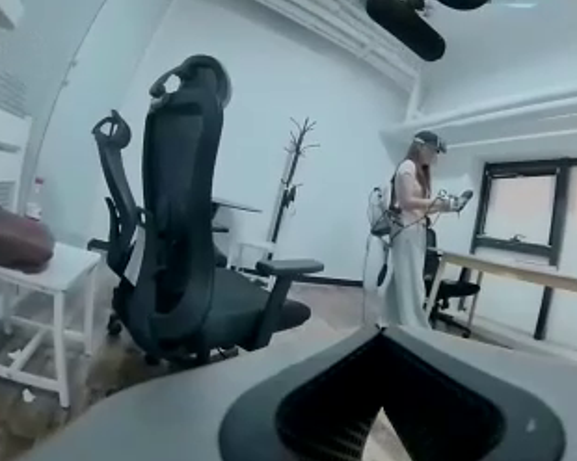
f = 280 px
| the point at (x=503, y=255) range from camera (m) | 2.29 |
| range to the point at (x=523, y=26) (m) | 1.79 |
| the point at (x=213, y=125) z-depth (m) | 0.63 |
| depth at the point at (x=376, y=439) (m) | 0.93 |
| the point at (x=300, y=45) ↔ the point at (x=503, y=255) distance (m) | 3.23 |
| the point at (x=300, y=45) depth (from camera) (m) | 2.84 |
| the point at (x=356, y=305) distance to camera (m) | 2.72 |
